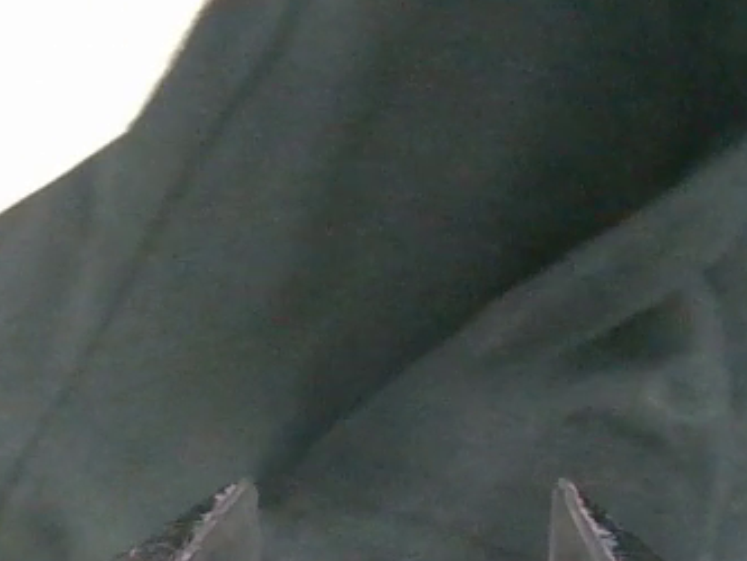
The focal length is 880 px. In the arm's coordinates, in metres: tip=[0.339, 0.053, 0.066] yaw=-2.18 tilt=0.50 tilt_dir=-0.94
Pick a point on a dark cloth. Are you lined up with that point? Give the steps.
Dark cloth: pixel (595, 205)
Spot straight below the gripper: (387, 456)
Error right in the image ≈ 0.042 m
Error up in the image ≈ 0.044 m
Image right, in the arm's axes = (cos(yaw), sin(yaw)) = (cos(-2.18), sin(-2.18)) = (-0.572, -0.820)
Image up, in the arm's axes = (-sin(yaw), cos(yaw)) = (0.820, -0.572)
Move = error right * image right + error up * image up = 0.042 * (-0.572, -0.820) + 0.044 * (0.820, -0.572) = (0.012, -0.060) m
Goal = tip + move = (0.339, 0.053) + (0.012, -0.060) = (0.351, -0.007) m
Distance to move = sqrt(0.012^2 + (-0.060)^2) = 0.061 m
Lined up (within 0.02 m)? 0.061 >= 0.02, so no
